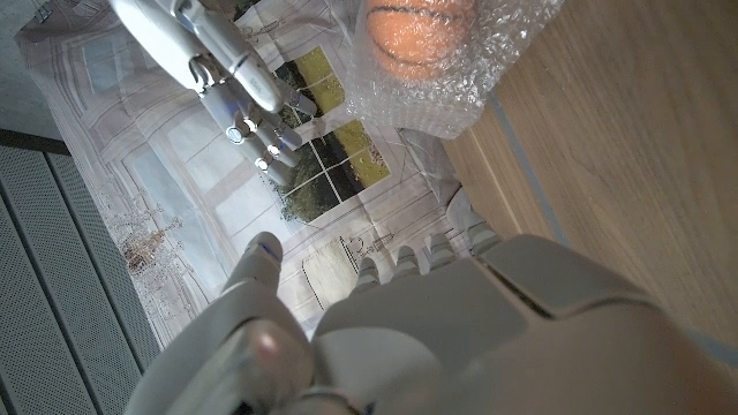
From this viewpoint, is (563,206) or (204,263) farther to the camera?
(204,263)

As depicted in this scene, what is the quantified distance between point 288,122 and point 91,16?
2.202 feet

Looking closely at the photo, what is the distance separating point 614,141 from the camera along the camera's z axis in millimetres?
198

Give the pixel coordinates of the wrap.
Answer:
(490, 63)

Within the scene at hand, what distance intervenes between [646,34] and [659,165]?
0.080m

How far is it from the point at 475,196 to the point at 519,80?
0.285m

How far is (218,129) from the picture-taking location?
1.909 ft

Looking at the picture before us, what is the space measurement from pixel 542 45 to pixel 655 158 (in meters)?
0.117

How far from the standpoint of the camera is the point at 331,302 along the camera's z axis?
546 millimetres

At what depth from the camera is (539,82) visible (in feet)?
0.792

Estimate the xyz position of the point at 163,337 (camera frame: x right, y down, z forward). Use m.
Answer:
(-0.500, 0.282, 0.640)

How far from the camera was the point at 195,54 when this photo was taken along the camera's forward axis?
0.188 m

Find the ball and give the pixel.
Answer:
(421, 28)

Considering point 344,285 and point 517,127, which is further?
point 344,285

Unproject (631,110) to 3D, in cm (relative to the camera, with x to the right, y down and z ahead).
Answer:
(18.5, -6.6, 17.7)

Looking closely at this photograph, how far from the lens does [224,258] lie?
2.016 ft

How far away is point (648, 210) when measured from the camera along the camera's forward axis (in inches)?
7.75

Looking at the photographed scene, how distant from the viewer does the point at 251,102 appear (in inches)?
8.69

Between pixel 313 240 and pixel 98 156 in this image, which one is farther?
pixel 98 156
